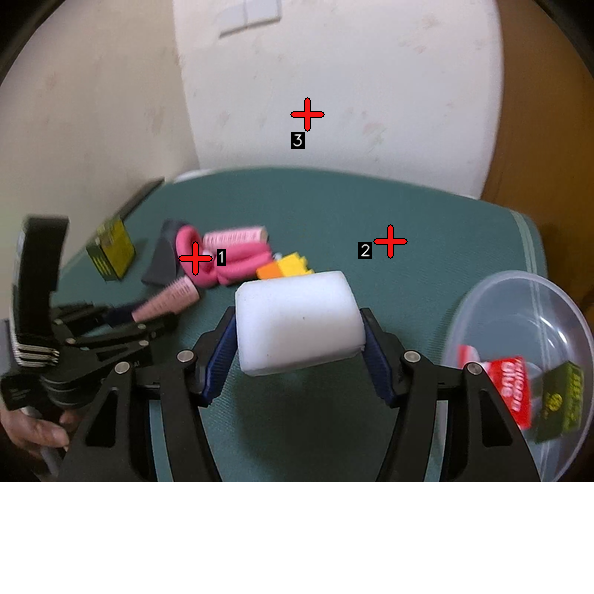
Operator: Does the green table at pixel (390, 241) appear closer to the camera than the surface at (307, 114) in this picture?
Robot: Yes
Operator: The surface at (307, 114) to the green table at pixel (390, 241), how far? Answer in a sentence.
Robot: I'd say 40.7 cm.
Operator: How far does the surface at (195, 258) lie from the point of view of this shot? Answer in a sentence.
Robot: It's roughly 20.6 cm from the lens.
